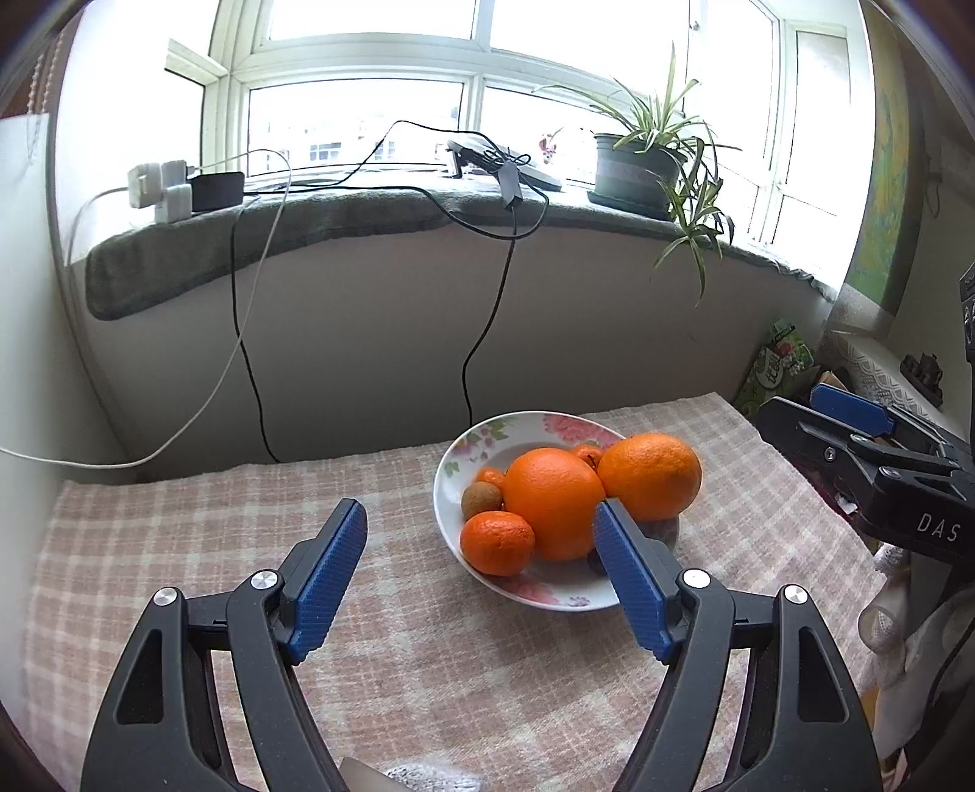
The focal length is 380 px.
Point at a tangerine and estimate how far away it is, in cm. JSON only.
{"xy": [497, 541], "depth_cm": 18.4}
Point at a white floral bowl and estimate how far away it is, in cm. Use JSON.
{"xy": [487, 436], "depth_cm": 29.9}
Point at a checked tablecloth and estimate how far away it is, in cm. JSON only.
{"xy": [182, 548], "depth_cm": 20.0}
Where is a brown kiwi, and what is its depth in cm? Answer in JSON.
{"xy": [481, 499], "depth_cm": 23.0}
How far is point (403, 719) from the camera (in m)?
0.148
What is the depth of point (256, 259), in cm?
28.7
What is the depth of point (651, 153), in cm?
39.5
